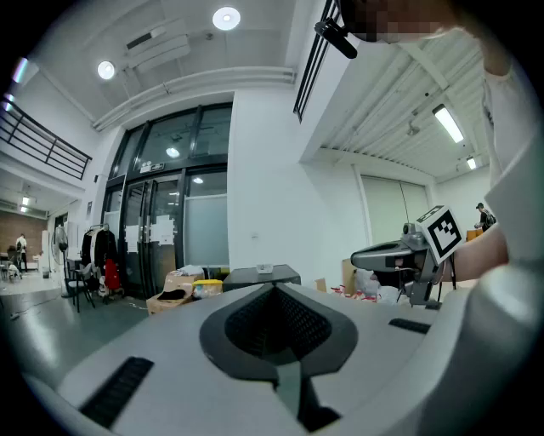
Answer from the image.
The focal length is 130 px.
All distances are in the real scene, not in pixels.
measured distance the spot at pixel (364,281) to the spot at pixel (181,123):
16.7 feet
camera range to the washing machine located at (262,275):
3.4 feet
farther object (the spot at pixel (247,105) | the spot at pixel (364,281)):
the spot at pixel (247,105)
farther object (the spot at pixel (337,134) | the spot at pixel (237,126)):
the spot at pixel (237,126)
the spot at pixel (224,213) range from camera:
7.1 feet
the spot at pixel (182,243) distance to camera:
6.4 feet
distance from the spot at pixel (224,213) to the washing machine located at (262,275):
4.8 feet
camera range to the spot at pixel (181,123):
8.0 feet
